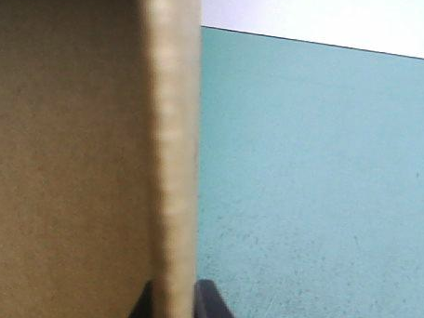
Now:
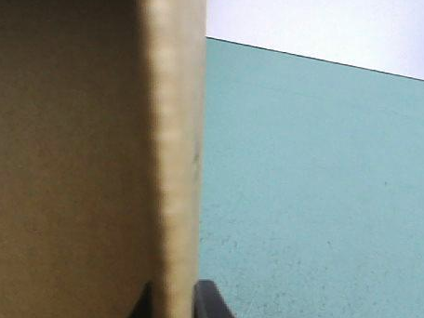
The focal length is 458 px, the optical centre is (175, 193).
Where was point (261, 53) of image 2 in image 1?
[282, 43]
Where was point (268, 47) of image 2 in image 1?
[289, 37]
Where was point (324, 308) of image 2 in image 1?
[350, 305]
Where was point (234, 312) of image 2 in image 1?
[255, 309]
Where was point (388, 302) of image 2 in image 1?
[419, 299]
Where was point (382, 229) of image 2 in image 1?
[413, 222]
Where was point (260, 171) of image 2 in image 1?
[283, 165]
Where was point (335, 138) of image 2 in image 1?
[363, 128]
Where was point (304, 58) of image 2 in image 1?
[330, 46]
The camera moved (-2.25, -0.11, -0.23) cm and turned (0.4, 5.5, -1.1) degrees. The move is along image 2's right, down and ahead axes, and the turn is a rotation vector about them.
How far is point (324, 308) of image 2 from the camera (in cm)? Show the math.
Match in image 1: (350, 305)
Lens distortion: small
Without the rotation = (350, 305) rotated by (-0.4, -5.5, 1.1) degrees = (299, 308)
Shift in x = 299 - 324 = -25 px
Pixels from centre = 299 - 175 = 124 px
Depth = (focal length × move right - pixels from centre × move ahead) / shift = (458 × (-2.25) - 124 × (-0.23)) / (-25) = (-1030.5 - (-28.52)) / (-25) = -1001.98 / (-25) = 40.1 cm
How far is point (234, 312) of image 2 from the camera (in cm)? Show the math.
Match in image 1: (255, 309)
Lens distortion: small
Without the rotation = (255, 309) rotated by (-0.4, -5.5, 1.1) degrees = (208, 312)
Shift in x = 208 - 234 = -26 px
Pixels from centre = 208 - 175 = 33 px
Depth = (focal length × move right - pixels from centre × move ahead) / shift = (458 × (-2.25) - 33 × (-0.23)) / (-26) = (-1030.5 - (-7.59)) / (-26) = -1022.91 / (-26) = 39.3 cm
